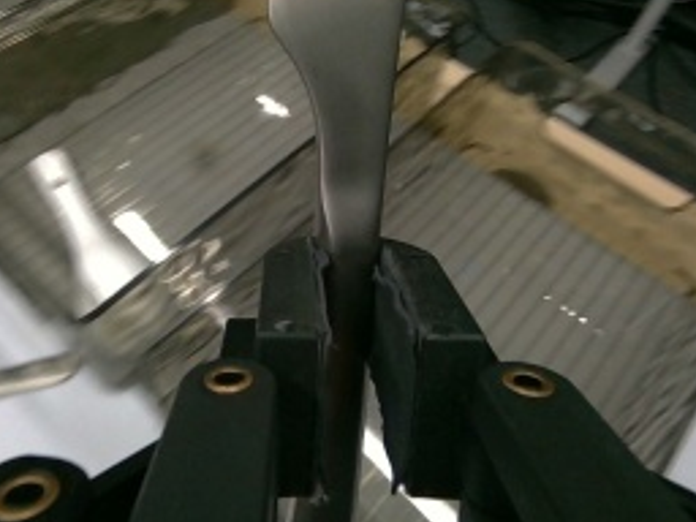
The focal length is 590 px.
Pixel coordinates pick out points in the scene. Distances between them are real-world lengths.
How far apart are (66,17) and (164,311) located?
184 mm

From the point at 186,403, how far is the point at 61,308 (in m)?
0.251

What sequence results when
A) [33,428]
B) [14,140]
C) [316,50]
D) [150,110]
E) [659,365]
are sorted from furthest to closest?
[150,110], [14,140], [659,365], [33,428], [316,50]

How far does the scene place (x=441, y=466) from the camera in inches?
3.05

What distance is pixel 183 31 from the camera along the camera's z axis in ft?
1.256

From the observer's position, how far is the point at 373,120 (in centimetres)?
9.0

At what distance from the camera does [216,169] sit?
13.34 inches

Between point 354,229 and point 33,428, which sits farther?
point 33,428

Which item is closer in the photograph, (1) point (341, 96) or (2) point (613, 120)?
(1) point (341, 96)

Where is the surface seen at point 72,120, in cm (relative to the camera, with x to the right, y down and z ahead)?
(-16.9, -8.6, 34.3)

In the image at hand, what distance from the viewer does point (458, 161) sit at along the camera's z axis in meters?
0.377

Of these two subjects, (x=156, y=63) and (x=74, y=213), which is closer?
(x=74, y=213)

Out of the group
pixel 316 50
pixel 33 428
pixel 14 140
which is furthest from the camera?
pixel 14 140

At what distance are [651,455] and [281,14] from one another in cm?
21.5

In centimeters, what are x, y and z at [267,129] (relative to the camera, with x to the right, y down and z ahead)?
(-5.0, -8.2, 36.1)

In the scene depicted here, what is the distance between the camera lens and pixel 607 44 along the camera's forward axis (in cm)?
158.8

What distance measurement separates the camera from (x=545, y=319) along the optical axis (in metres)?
0.321

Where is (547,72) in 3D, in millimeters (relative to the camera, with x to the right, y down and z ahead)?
(104, -100, 320)

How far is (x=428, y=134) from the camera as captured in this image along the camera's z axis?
377 millimetres

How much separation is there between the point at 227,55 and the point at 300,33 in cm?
33.6

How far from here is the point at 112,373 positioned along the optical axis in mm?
259

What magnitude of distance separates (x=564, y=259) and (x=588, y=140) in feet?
0.218

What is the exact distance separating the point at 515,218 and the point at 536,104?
65 mm
